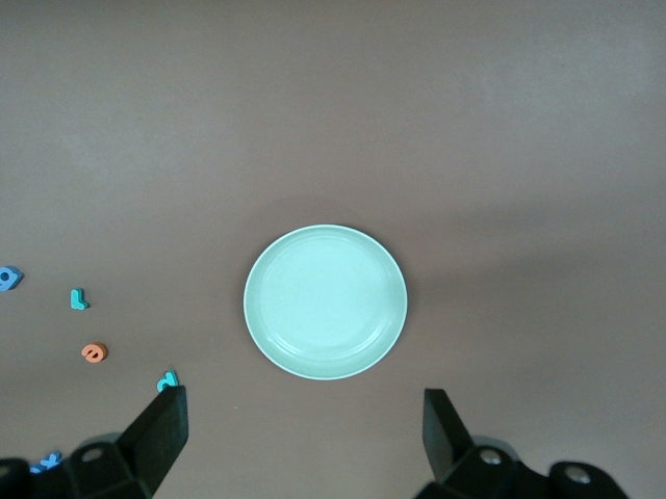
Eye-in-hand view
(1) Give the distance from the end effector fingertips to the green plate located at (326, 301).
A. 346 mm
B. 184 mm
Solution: A
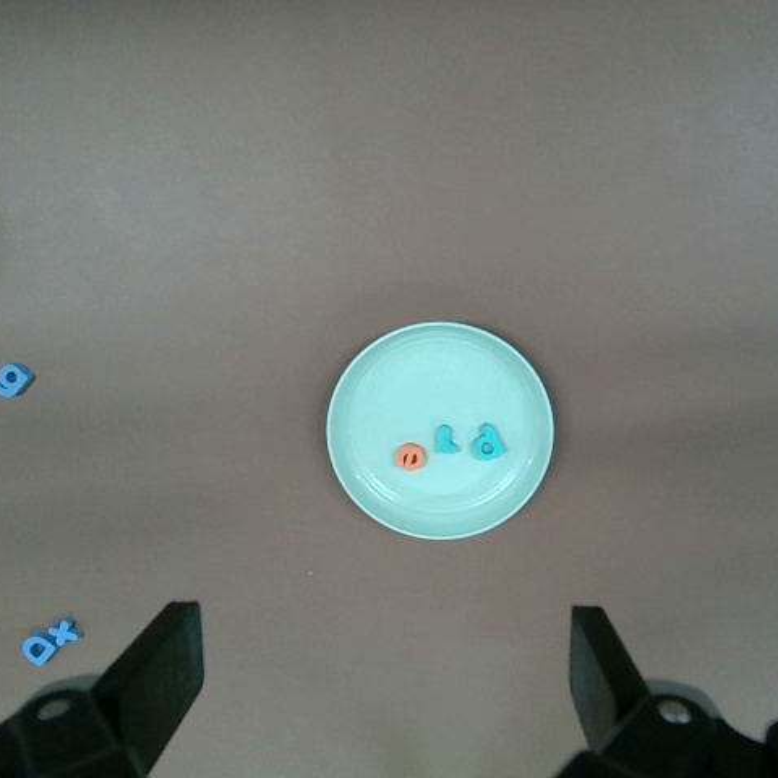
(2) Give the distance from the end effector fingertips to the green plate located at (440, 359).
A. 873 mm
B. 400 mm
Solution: B
